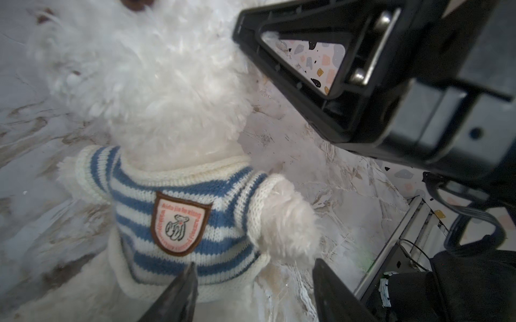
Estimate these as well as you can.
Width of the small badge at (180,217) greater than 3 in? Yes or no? No.
